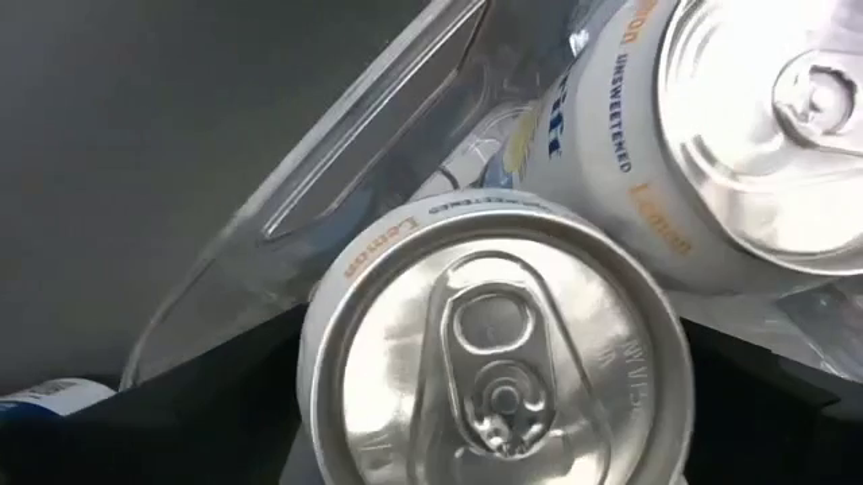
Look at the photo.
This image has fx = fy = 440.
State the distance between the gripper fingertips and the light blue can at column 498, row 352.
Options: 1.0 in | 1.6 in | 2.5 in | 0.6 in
1.6 in
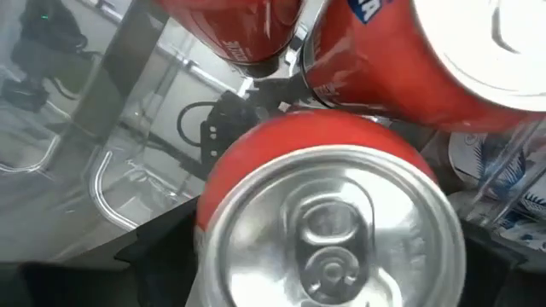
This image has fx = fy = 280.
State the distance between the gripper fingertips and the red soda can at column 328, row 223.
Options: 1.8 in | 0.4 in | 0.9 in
1.8 in
